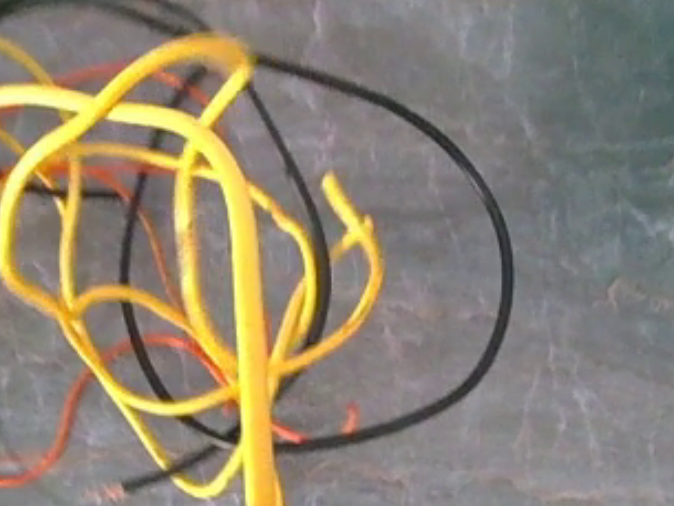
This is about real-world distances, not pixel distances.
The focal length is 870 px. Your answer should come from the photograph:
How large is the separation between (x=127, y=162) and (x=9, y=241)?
48 millimetres

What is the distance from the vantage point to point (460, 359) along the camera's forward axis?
284 millimetres

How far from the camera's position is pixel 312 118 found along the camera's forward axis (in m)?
0.304

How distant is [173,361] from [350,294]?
0.062 m

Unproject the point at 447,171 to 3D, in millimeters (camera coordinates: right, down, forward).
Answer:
(38, -28, 301)

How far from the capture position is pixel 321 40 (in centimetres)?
31.3

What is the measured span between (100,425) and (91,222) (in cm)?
6.9

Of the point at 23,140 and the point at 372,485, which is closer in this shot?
the point at 372,485

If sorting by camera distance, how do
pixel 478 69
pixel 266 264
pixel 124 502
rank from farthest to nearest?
pixel 478 69 → pixel 266 264 → pixel 124 502

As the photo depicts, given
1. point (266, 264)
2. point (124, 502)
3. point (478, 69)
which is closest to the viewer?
point (124, 502)

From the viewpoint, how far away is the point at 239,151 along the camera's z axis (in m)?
0.300

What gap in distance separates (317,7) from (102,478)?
0.180m

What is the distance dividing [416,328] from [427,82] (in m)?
0.089

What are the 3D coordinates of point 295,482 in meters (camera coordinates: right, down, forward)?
(-0.013, 0.072, 0.271)

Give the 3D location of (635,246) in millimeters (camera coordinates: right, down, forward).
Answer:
(100, -2, 297)

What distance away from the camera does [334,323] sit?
0.285 meters

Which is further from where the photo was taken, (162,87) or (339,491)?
(162,87)

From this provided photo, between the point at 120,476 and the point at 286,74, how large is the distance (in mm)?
149

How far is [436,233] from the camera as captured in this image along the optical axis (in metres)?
0.295

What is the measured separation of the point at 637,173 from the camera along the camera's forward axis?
0.304m

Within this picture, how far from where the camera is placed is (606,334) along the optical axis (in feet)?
0.947

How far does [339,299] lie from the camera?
0.287 m
